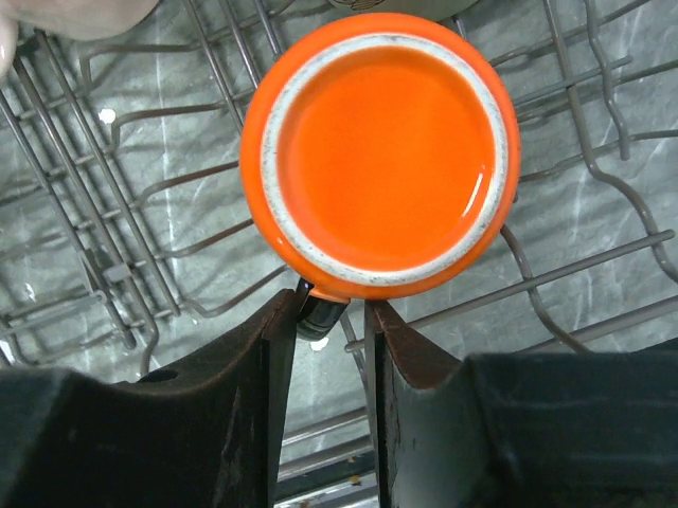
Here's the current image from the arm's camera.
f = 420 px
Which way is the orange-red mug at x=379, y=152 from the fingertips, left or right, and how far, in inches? 0.5in to the right.
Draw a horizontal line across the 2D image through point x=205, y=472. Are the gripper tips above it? Yes.
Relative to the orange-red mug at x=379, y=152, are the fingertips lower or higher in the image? Lower.
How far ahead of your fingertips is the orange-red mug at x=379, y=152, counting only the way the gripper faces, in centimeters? 1.5cm.
